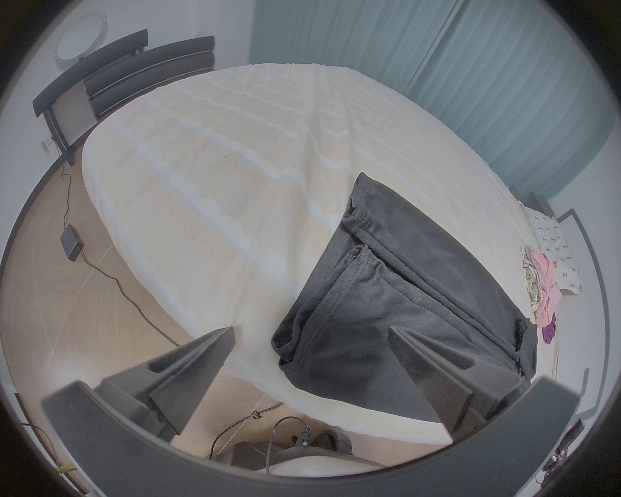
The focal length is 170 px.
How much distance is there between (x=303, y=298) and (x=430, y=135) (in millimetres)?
675

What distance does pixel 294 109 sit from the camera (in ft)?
0.821

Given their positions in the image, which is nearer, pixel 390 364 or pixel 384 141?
pixel 390 364

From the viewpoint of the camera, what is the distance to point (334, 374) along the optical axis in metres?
0.095

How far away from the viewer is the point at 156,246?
0.370ft

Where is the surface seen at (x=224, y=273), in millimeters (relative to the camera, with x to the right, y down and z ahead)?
(-64, 19, 117)

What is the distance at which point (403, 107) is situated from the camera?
1.716 feet

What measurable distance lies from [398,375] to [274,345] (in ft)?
0.321

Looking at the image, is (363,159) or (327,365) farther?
(363,159)

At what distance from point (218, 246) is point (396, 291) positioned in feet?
0.497

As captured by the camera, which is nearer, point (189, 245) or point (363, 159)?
point (189, 245)

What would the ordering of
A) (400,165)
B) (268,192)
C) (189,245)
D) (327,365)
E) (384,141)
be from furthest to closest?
(384,141) → (400,165) → (268,192) → (189,245) → (327,365)

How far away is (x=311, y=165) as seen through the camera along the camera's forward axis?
172mm

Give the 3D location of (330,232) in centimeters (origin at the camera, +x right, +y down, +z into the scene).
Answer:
(1.9, -1.5, 15.2)

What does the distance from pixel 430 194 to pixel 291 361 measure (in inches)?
11.94

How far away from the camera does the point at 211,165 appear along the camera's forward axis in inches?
5.97

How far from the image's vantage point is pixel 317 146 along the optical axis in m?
0.198

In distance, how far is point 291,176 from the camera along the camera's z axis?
0.146 m

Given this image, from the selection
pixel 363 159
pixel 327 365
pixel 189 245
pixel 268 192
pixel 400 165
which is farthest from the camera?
pixel 400 165

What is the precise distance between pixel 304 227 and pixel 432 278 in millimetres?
144

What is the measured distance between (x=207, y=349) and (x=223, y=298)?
50 mm

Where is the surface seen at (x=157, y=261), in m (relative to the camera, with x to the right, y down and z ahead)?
(-0.127, 0.011, 0.110)

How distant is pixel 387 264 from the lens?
141mm
